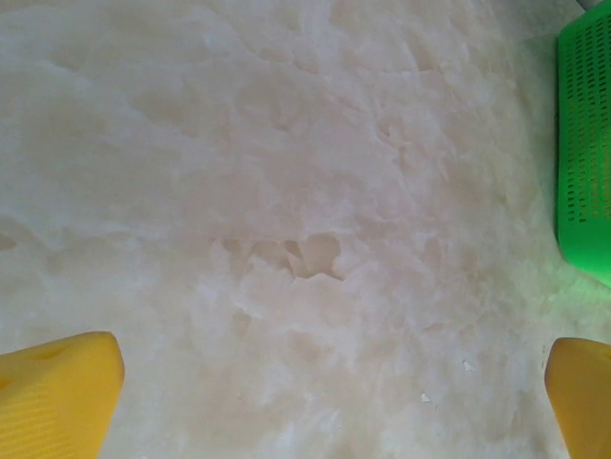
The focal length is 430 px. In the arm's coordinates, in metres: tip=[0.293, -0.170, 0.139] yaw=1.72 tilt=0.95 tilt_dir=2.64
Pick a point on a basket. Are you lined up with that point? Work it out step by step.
Basket: pixel (610, 236)
Going straight down, the gripper lands at: (147, 332)
Offset right in the image: about 0.373 m
Offset up in the image: about 0.075 m
Image right, in the arm's axes = (cos(yaw), sin(yaw)) = (cos(1.72), sin(1.72)) = (-0.149, 0.989)
Image up, in the arm's axes = (-sin(yaw), cos(yaw)) = (-0.989, -0.149)
Move = offset right * image right + offset up * image up = 0.373 * (-0.149, 0.989) + 0.075 * (-0.989, -0.149) = (-0.130, 0.358) m
New position = tip + move = (0.293, -0.170) + (-0.130, 0.358) = (0.163, 0.188) m
Length of the move = sqrt((-0.130)^2 + 0.358^2) = 0.381 m
Lined up (within 0.02 m)? 0.381 >= 0.02, so no
